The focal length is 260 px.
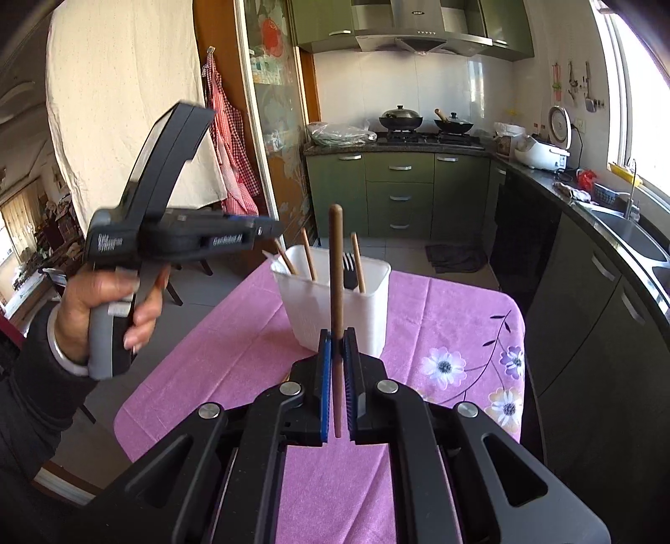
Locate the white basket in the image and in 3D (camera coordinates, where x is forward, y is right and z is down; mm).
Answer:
(369, 301), at (266, 38, 27)

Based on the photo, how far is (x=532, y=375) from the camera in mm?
850

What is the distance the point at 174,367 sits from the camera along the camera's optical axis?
1.276 ft

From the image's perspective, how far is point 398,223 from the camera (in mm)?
1834

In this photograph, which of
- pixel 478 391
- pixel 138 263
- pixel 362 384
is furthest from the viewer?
pixel 478 391

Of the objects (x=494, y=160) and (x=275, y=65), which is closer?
(x=275, y=65)

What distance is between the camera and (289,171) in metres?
1.50

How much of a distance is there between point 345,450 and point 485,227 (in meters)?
1.83

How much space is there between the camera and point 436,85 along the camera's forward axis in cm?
154.0

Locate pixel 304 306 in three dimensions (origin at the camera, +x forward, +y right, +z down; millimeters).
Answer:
(328, -37, 38)

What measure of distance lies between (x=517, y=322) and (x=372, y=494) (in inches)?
14.69

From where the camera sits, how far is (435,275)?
1652 mm

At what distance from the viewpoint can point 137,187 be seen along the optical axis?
0.11 m

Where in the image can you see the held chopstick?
[336,251]

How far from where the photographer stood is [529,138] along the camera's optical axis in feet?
3.11

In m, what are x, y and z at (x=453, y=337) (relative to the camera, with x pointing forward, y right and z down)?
(0.384, 0.198, 0.100)

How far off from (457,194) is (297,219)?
3.655 feet

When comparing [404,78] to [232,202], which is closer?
[232,202]

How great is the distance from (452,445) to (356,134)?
185.8 cm
